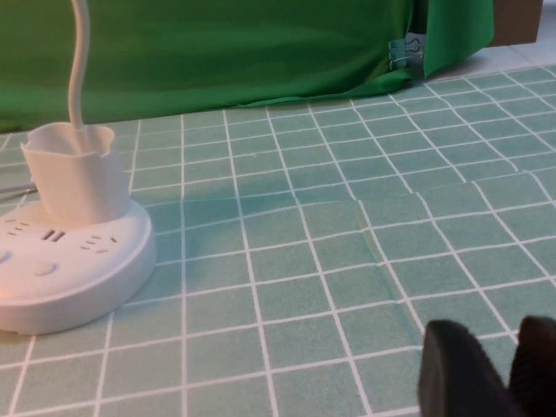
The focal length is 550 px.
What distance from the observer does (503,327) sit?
333mm

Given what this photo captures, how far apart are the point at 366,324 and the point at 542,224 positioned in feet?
0.560

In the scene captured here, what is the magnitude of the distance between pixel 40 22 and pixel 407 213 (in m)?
0.433

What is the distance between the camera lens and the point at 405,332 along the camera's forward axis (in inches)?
13.13

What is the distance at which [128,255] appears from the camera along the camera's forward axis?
37.4 centimetres

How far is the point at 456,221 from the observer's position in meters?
0.424

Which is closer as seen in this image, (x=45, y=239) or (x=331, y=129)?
(x=45, y=239)

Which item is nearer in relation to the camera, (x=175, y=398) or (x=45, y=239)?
(x=175, y=398)

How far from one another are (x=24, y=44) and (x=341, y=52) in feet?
1.133

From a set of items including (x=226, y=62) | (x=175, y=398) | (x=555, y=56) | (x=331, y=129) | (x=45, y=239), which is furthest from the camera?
(x=555, y=56)

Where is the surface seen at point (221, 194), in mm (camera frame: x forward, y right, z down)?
(485, -50, -13)

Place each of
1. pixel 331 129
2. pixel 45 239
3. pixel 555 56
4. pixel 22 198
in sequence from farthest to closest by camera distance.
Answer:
pixel 555 56, pixel 331 129, pixel 22 198, pixel 45 239

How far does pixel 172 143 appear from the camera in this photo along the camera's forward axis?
1.891ft

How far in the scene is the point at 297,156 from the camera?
0.533 metres

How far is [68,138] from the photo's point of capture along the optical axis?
0.408 meters

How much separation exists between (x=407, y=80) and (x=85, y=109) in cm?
37.1

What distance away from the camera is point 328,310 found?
0.354 meters

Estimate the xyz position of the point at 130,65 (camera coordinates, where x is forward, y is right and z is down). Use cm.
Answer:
(61.0, -16.2, -15.7)

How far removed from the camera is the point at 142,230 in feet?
1.305

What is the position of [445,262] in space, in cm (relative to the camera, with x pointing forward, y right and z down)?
(38.6, 11.6, 3.8)

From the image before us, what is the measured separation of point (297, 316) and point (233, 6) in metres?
0.375

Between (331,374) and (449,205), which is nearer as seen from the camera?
(331,374)

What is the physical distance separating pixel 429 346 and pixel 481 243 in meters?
0.309
